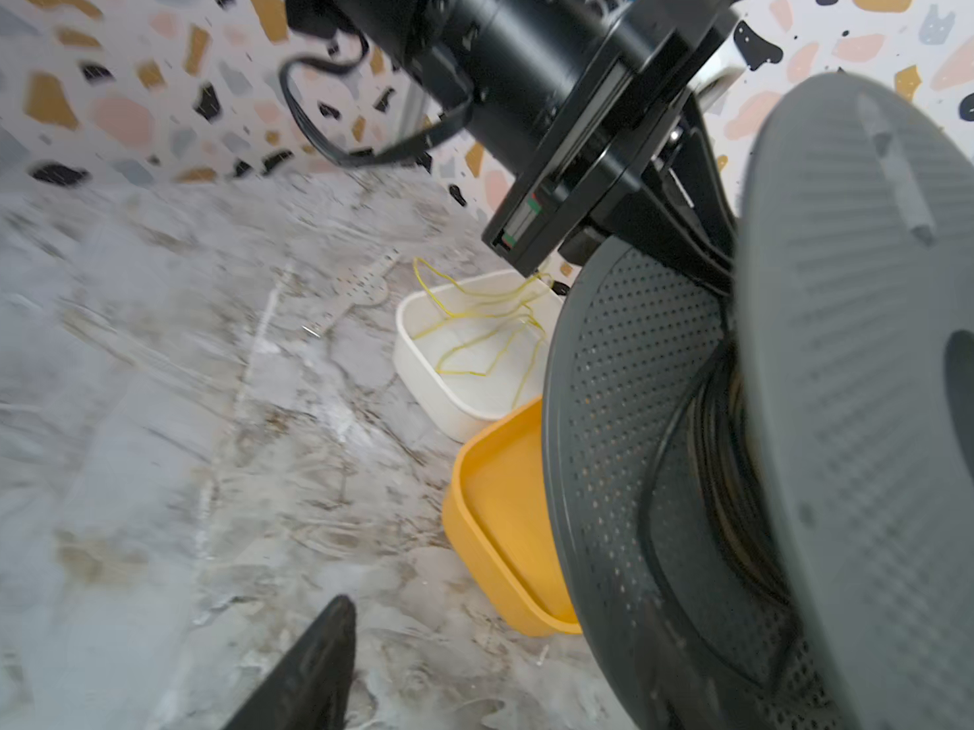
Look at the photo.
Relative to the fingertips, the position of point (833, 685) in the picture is lower.
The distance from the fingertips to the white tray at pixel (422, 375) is 0.34 m.
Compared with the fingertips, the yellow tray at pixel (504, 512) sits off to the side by 0.01 m right.
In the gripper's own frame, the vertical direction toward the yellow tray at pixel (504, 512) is down.
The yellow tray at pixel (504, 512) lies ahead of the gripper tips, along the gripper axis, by 0.26 m.
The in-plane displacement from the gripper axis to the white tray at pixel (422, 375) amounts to 0.07 m left and 0.12 m down.
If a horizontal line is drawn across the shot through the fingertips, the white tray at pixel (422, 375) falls above it.
